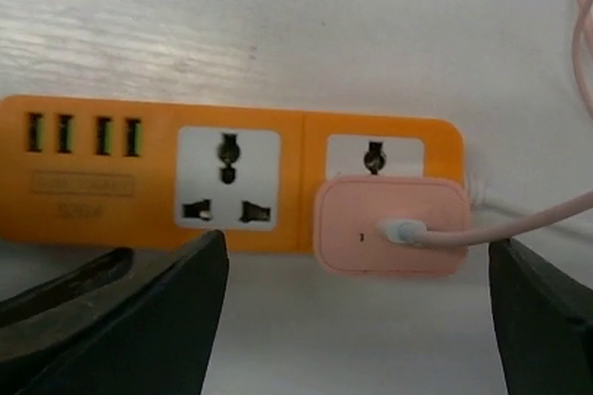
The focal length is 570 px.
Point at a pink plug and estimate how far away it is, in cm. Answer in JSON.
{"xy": [355, 205], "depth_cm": 15.1}
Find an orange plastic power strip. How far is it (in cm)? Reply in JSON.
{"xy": [81, 172], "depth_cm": 18.6}
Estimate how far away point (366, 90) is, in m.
0.224
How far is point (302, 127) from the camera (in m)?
0.193
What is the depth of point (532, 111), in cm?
23.2
